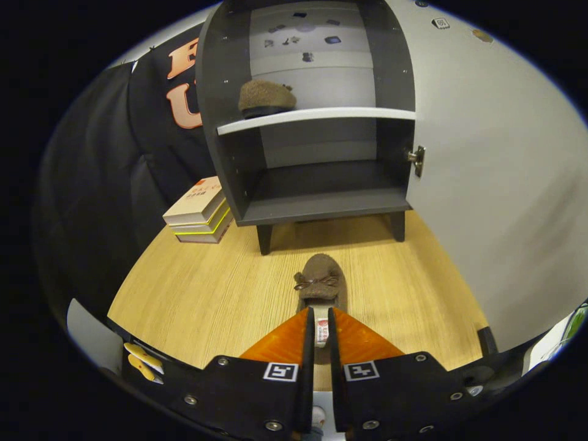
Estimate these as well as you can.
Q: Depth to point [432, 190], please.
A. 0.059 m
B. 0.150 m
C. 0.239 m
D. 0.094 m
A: C
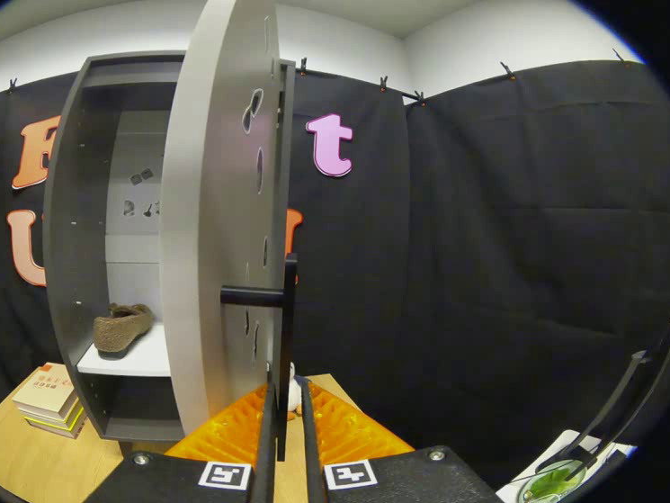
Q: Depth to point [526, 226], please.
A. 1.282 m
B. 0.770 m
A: B
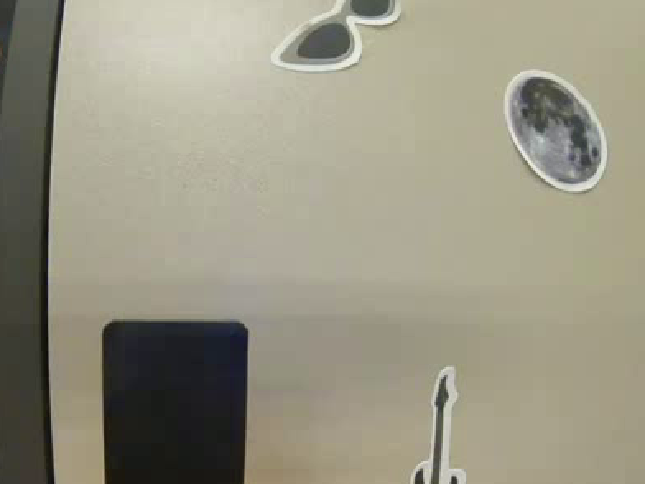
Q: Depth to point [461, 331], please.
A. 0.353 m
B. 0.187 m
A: B
